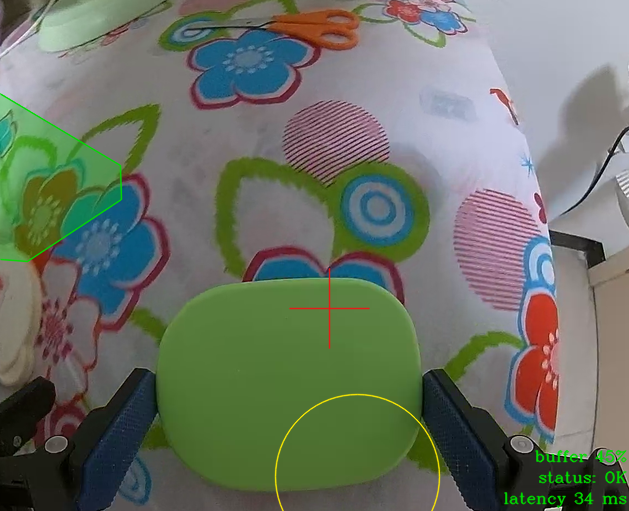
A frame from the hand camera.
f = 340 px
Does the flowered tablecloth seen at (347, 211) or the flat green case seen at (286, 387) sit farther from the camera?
The flowered tablecloth
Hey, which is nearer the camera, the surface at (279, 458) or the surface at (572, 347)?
The surface at (279, 458)
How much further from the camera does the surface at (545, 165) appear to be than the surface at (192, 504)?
Around 48.3 cm
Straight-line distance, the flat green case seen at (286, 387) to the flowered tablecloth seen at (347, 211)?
Around 8.3 cm
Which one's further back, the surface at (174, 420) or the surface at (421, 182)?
The surface at (421, 182)
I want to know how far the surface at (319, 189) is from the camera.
Around 15.7 cm
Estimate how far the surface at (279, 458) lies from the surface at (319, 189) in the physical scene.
Around 11.5 cm
